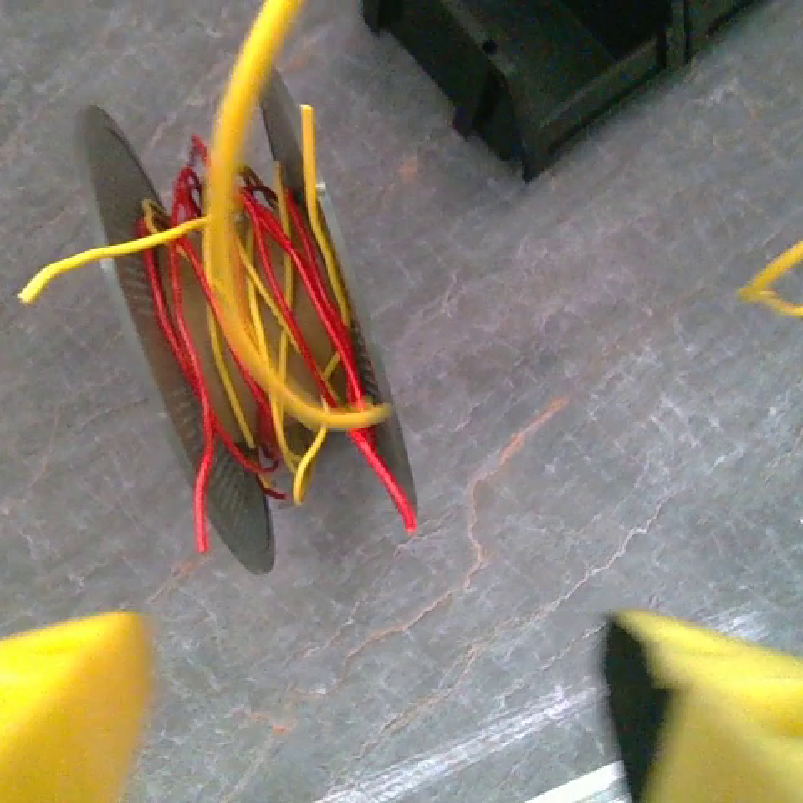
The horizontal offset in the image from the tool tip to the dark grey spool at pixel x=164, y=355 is 6.4 centimeters left.
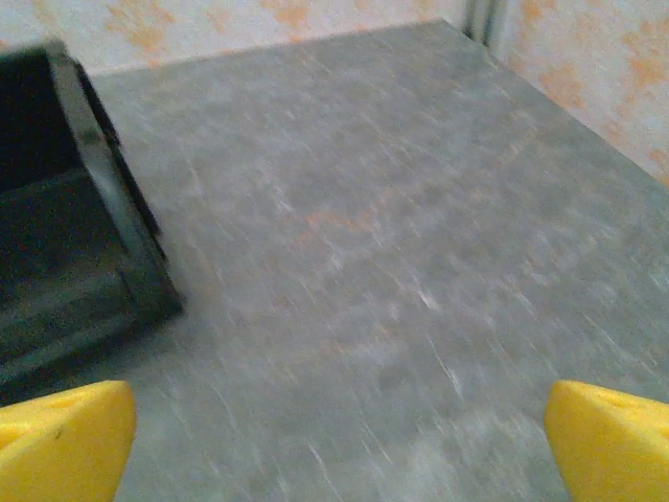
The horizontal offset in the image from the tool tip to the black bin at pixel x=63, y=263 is 14.9 centimeters left.
